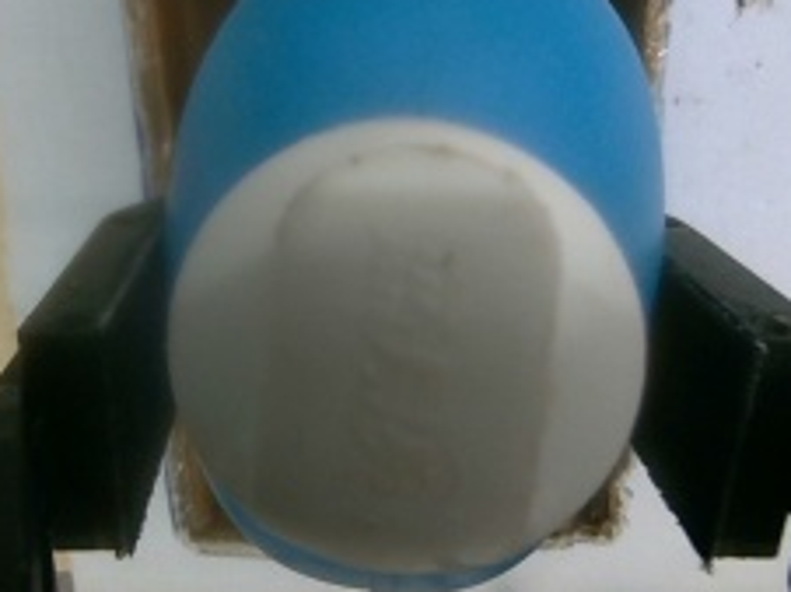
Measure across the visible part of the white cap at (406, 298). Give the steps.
Actual size ≈ 4.4 cm
Edges: (406, 120), (406, 572)
Apparent size = 572 − 120 = 452 px
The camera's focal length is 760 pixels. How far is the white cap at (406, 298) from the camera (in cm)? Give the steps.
Depth = focal length × actual size / apparent size = 760 × 4.4 / 452 = 7.4 cm
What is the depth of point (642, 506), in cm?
32.9
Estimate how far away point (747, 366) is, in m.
0.072
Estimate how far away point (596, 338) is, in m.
0.069
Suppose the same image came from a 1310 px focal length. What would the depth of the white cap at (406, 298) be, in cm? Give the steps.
Depth = focal length × actual size / apparent size = 1310 × 4.4 / 452 = 12.8 cm
